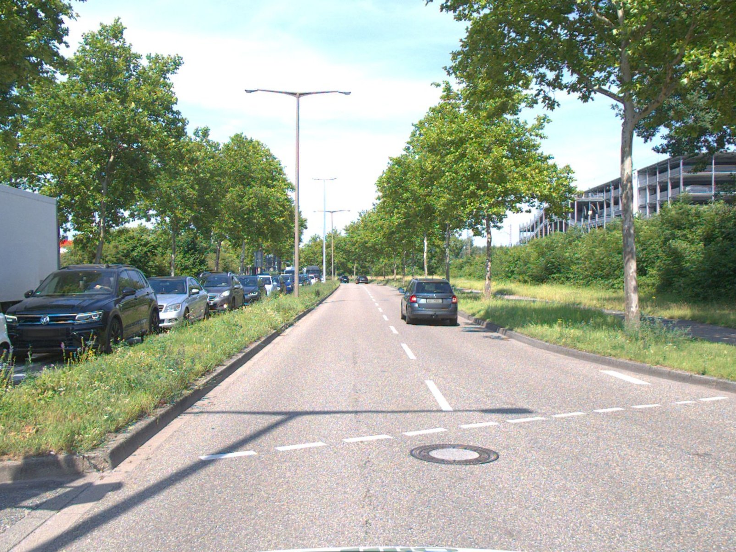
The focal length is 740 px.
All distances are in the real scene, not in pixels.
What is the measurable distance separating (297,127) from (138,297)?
921 inches

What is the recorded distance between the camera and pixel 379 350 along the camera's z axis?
1455cm

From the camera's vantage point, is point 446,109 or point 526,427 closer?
point 526,427

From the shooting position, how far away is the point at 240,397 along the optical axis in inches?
348

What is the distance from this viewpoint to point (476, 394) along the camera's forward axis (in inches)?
367

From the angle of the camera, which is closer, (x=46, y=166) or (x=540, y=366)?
(x=540, y=366)

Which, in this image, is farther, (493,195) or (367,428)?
(493,195)

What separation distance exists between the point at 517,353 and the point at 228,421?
8647 millimetres

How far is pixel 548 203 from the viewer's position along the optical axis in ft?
115

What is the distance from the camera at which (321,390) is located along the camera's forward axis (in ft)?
31.1

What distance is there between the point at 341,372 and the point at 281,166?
67.7 m

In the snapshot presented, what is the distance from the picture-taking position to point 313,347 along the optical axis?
15067 mm

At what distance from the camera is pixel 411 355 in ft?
45.1

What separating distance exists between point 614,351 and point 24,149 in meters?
24.8

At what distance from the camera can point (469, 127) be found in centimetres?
3546

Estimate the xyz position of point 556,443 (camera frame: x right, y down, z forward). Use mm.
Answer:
(1693, 1439, 6710)

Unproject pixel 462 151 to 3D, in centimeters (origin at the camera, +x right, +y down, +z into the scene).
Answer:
(421, -531, 3324)

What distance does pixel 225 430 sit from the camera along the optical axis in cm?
693

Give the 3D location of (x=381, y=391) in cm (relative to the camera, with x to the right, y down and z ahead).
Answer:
(16, 140, 944)

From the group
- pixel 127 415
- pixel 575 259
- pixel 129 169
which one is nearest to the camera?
pixel 127 415

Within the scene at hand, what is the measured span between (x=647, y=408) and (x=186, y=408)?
5.27m

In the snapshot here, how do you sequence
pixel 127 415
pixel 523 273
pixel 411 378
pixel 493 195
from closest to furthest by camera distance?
pixel 127 415 → pixel 411 378 → pixel 493 195 → pixel 523 273

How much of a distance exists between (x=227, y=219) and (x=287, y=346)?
1816 inches
